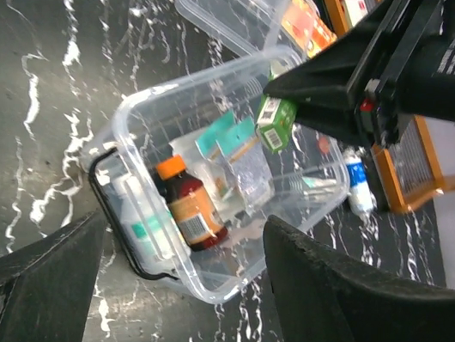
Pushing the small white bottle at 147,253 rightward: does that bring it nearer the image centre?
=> Yes.
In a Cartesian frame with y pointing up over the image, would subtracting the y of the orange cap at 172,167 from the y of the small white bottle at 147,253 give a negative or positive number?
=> Negative.
